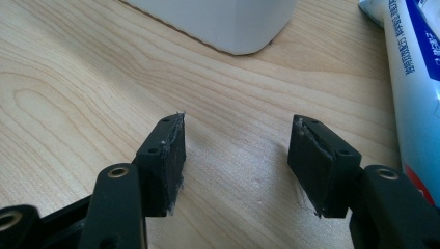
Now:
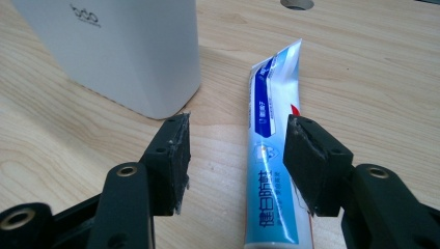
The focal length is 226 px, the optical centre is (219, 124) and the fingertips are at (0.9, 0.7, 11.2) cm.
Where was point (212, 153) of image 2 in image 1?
[318, 109]
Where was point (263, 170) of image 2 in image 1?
out of view
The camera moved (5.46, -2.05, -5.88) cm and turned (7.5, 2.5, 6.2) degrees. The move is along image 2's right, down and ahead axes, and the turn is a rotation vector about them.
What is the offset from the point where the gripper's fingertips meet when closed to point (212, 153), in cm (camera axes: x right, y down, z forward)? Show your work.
In image 1: (318, 109)
Lens distortion: small
With the camera's turn undone = (318, 109) rotated by (-7.5, -2.5, -6.2) degrees = (306, 129)
Parallax in x = 306 - 212 = 94 px
Pixels from centre = 306 - 219 = 87 px
Depth = (focal length · move right - pixels from centre · move ahead) / parallax = (226 · 5.46 - 87 · (-5.88)) / 94 = (1233.96 - (-511.56)) / 94 = 1745.52 / 94 = 18.6 cm
Right of the camera = (x - centre x) · depth / focal length = (212 - 219) · 18.6 / 226 = -0.6 cm
Down from the camera = (y - centre y) · depth / focal length = (153 - 124) · 18.6 / 226 = 2.4 cm
Offset = (right, down, depth) - fingertips = (-0.6, 2.4, 18.6) - (0.9, 0.7, 11.2) = (-1.5, 1.7, 7.4) cm
Would the fingertips close on that exact spot? no
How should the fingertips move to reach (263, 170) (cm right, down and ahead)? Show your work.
In image 1: out of view, so can't triangulate
Depth by eye ≈ 13.6 cm
Right of the camera = (x - centre x) · depth / focal length = (263 - 219) · 13.6 / 226 = 2.6 cm
Down from the camera = (y - centre y) · depth / focal length = (170 - 124) · 13.6 / 226 = 2.8 cm
Offset = (right, down, depth) - fingertips = (2.6, 2.8, 13.6) - (0.9, 0.7, 11.2) = (1.7, 2.1, 2.4) cm
Would the fingertips close on that exact spot? no
